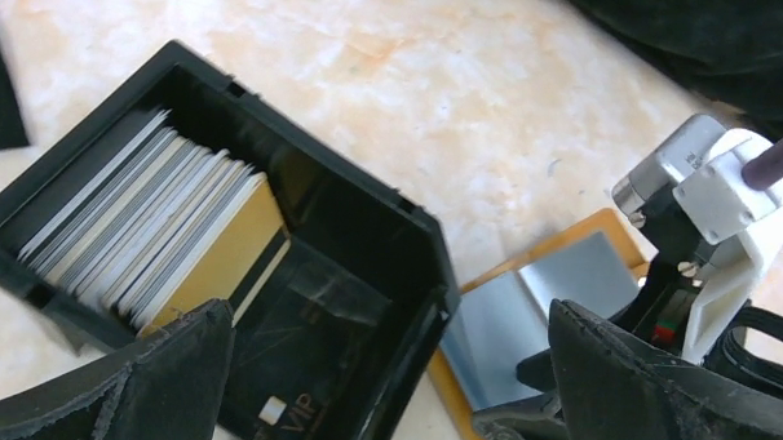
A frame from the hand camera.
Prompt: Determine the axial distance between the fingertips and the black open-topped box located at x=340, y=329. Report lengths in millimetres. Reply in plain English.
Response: For the fingertips to be even with the black open-topped box located at x=340, y=329, the arm must advance 74 millimetres.

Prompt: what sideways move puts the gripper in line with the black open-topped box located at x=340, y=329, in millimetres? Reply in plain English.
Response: Taken left-right from the claw, the black open-topped box located at x=340, y=329 is located 26 millimetres to the left.

